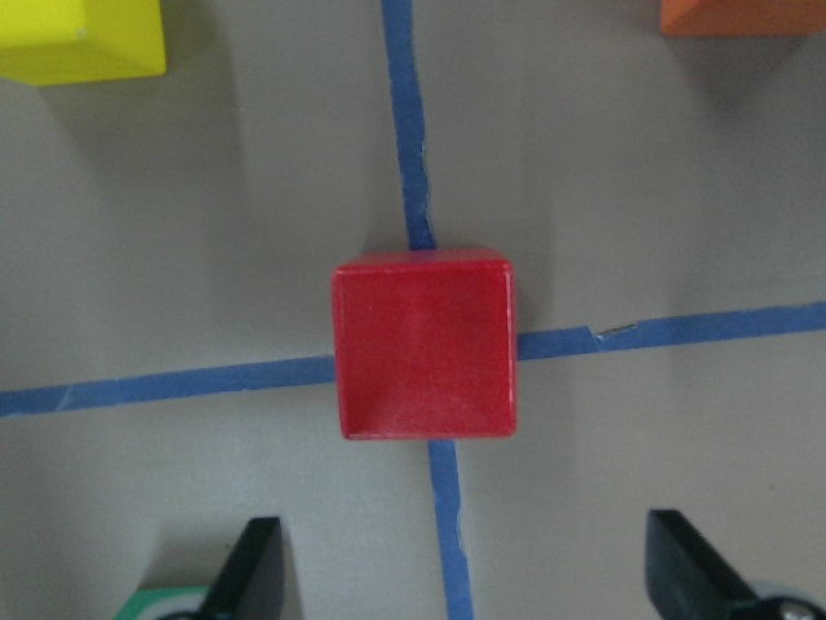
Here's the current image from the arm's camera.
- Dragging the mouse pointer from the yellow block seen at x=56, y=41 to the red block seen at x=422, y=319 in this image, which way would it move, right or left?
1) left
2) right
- 2
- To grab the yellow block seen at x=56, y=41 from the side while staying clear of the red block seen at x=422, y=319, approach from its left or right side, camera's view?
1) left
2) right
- 1
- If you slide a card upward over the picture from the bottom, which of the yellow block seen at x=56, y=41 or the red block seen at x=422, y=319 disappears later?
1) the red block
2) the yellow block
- 2
